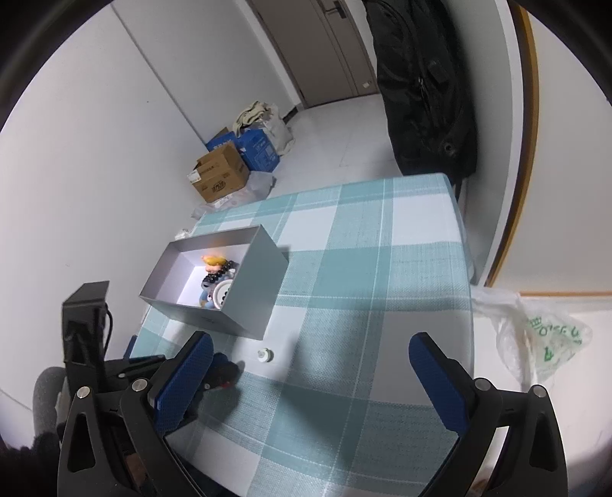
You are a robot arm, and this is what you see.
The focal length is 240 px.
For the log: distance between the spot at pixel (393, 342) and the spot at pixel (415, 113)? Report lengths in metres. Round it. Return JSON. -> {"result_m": 0.35}
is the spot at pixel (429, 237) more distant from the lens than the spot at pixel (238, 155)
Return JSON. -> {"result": false}
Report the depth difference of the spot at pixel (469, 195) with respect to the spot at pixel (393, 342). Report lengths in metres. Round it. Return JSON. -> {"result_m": 0.27}
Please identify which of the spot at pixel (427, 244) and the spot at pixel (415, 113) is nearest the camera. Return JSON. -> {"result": "spot at pixel (427, 244)"}
